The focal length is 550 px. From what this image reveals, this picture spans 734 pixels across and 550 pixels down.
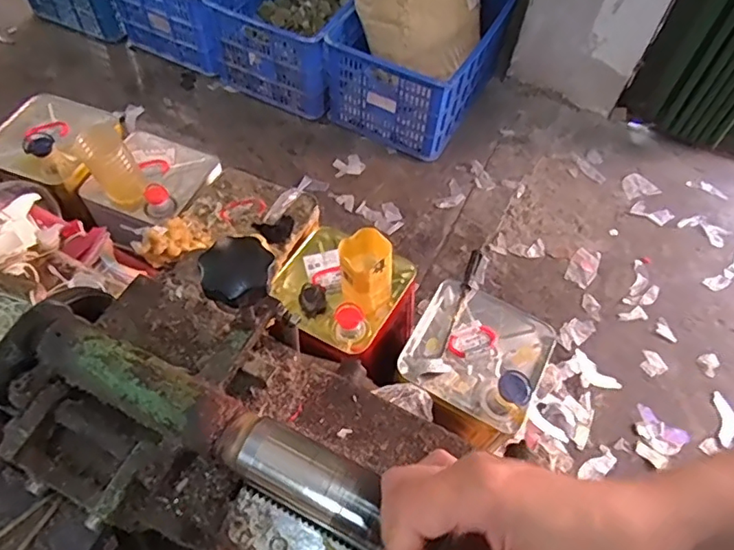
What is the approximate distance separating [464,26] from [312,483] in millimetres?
1625

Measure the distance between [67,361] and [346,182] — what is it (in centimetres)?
141.1

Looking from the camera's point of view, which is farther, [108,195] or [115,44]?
[115,44]

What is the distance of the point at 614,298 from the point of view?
1537 mm

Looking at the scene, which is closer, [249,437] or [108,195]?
[249,437]

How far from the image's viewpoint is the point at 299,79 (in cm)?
172.4

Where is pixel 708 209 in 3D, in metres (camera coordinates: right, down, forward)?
(1.121, -0.216, 1.788)

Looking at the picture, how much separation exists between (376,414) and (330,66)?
4.822ft

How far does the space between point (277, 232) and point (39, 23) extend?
1627 mm

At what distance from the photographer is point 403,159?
1774 mm

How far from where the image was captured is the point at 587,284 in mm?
1552

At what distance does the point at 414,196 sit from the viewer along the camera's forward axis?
5.525 ft

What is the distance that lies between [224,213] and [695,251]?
4.640 feet

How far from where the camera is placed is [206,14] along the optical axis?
1678 mm

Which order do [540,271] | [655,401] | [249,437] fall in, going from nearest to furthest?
[249,437]
[655,401]
[540,271]

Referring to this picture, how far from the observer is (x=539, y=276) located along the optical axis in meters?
1.556

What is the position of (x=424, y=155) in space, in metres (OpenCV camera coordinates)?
(0.185, -0.384, 1.751)

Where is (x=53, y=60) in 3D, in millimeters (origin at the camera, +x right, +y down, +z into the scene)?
(-1118, -766, 1942)

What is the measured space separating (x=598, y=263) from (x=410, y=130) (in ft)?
2.274

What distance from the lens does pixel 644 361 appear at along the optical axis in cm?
144.7

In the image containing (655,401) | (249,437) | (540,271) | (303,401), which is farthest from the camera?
(540,271)

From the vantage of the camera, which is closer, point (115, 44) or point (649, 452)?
point (649, 452)

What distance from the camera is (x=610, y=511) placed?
222 millimetres
